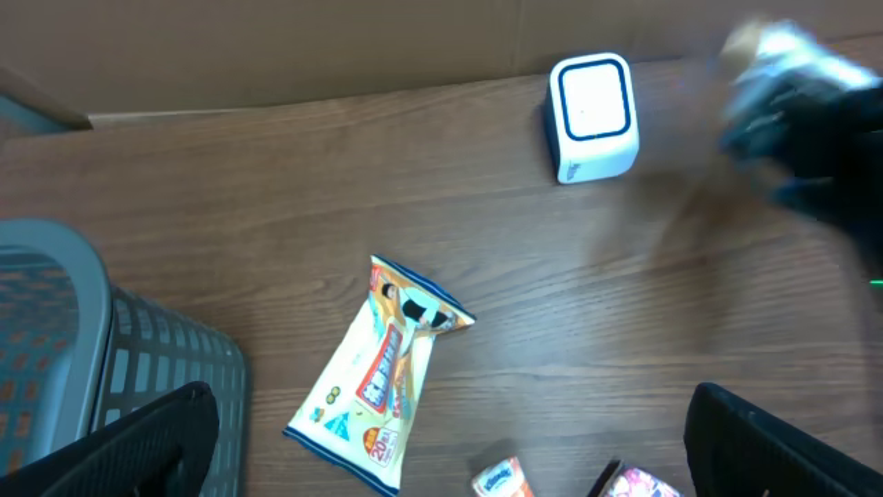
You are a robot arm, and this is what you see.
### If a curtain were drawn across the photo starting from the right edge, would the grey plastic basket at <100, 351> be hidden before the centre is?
no

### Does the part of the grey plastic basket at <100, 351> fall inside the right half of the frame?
no

